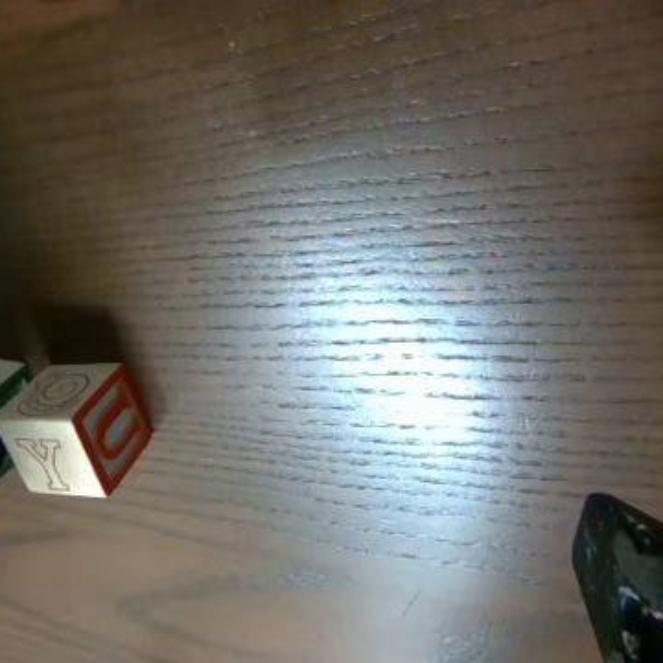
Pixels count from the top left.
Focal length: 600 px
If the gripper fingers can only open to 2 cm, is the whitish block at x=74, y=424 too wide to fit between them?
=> yes
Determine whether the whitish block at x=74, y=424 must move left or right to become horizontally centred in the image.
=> right
